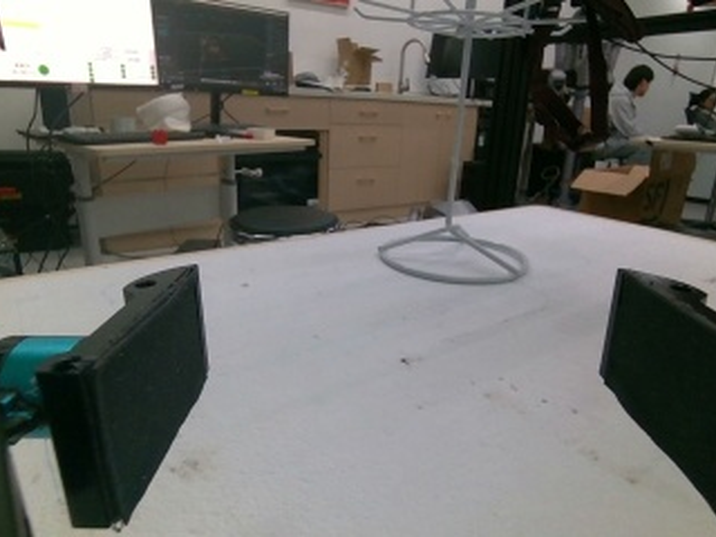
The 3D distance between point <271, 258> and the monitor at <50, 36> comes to 1.49 metres.
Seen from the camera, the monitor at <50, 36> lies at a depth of 1.47 metres.
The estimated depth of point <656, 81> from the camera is 3.08 metres.
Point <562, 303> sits 0.40 metres from the camera.
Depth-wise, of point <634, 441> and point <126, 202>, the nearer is point <634, 441>.
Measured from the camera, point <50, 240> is 1.92 metres away.
